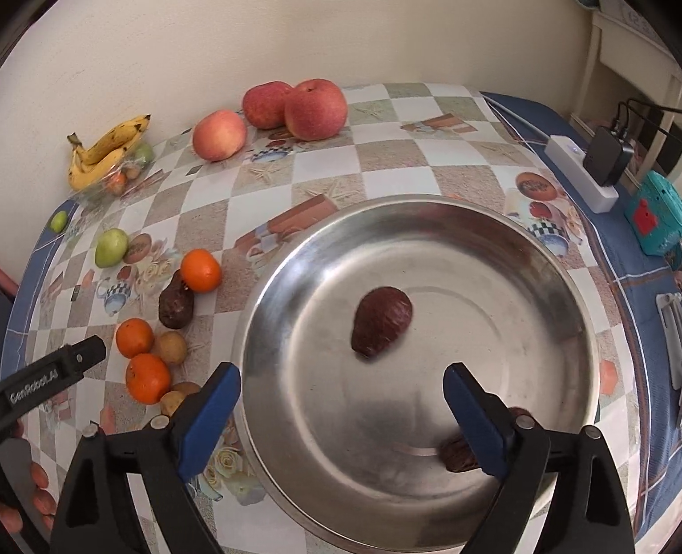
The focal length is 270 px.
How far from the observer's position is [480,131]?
295mm

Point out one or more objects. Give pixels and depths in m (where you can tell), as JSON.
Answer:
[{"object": "steel bowl", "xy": [541, 296], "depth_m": 0.162}, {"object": "teal box", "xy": [656, 219]}, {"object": "power strip", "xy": [582, 181]}]

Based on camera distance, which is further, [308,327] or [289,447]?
[308,327]

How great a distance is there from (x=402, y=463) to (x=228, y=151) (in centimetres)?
36.8

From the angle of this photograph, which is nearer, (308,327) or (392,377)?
(392,377)

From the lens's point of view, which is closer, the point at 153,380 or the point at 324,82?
the point at 153,380

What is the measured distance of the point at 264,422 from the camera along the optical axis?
0.138 m

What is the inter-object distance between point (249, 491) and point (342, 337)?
0.128 metres

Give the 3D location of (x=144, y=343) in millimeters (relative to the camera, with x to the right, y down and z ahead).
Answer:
(-163, 53, 178)

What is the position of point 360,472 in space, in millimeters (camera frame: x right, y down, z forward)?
(12, 119, 135)

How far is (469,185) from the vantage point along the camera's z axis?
229 mm

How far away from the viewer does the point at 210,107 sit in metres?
0.381

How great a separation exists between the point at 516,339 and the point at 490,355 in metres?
0.025

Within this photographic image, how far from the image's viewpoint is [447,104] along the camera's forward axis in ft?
1.063

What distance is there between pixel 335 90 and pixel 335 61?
154 mm

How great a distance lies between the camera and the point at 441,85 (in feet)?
1.130

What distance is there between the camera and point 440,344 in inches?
6.75

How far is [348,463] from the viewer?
5.49 inches
